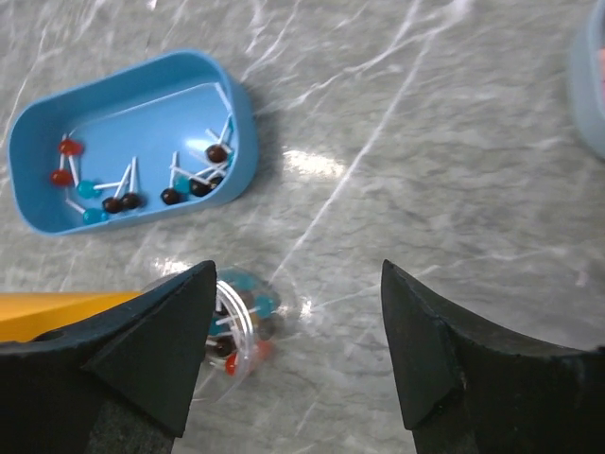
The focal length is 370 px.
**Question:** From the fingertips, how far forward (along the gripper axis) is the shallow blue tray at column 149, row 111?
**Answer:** 17 centimeters

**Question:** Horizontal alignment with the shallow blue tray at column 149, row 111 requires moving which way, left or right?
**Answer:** Left

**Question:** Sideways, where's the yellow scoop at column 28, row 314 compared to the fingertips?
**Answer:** Left 12 centimeters

